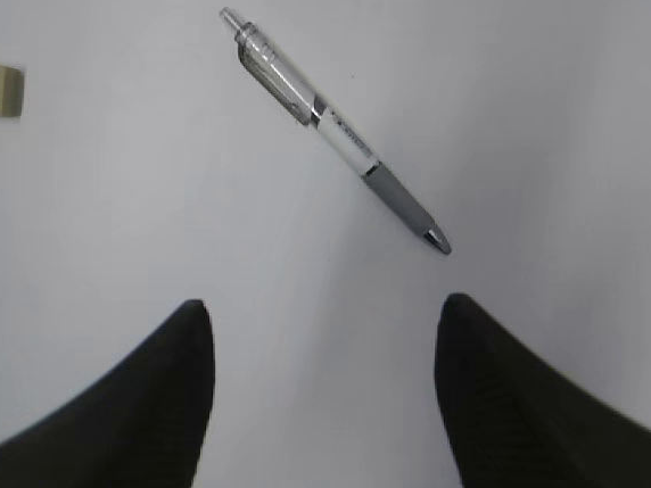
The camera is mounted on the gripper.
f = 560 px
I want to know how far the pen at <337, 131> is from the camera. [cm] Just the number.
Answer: 24.4
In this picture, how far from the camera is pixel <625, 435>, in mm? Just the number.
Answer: 71
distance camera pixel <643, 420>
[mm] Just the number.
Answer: 288
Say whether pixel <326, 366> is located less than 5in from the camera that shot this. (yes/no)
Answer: no
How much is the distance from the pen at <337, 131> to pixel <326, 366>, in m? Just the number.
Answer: 0.114
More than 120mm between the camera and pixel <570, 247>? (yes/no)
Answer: yes
